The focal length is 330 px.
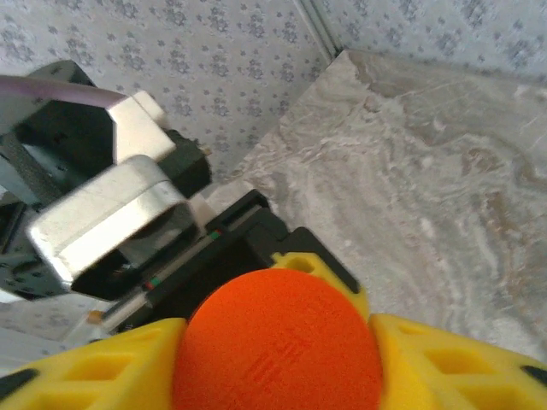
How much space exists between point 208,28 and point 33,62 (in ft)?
1.037

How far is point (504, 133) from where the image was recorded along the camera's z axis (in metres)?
0.459

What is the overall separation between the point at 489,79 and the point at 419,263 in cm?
32.0

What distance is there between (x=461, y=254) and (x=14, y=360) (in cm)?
86.8

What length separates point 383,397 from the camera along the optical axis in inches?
2.88

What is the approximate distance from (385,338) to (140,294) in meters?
0.114

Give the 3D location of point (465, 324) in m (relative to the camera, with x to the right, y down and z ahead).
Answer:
(0.215, 0.134, 0.373)

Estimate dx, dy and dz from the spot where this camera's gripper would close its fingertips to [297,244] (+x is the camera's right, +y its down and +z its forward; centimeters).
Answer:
(0.9, -1.8, 5.7)

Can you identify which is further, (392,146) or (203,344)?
(392,146)

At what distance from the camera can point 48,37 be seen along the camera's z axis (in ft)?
1.790

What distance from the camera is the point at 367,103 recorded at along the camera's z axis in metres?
0.639

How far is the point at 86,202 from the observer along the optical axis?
0.315 feet

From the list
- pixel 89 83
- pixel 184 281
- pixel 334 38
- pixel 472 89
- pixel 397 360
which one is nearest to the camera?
pixel 397 360

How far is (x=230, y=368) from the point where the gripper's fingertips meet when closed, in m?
0.021

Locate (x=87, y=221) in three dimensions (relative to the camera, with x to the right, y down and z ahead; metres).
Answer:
(-0.053, 0.005, 0.094)

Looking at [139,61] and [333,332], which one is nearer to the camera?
[333,332]

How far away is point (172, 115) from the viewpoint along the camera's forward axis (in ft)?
2.326

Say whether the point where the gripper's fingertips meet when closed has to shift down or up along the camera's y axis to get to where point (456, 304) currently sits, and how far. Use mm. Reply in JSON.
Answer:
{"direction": "down", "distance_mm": 81}

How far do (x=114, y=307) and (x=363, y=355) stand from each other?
12.0cm

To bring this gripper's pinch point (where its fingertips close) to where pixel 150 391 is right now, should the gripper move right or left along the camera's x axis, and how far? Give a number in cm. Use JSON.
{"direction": "left", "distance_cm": 2.6}

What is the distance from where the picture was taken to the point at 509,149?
0.444m

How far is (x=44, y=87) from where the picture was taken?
4.95 inches

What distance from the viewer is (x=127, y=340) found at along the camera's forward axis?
76 mm

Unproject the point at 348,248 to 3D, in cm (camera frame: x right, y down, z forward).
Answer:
(11.1, 6.6, 50.2)

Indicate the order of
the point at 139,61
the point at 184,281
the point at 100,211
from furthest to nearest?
the point at 139,61 → the point at 184,281 → the point at 100,211

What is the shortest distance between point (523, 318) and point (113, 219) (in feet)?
1.360

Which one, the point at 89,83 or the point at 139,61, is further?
the point at 139,61
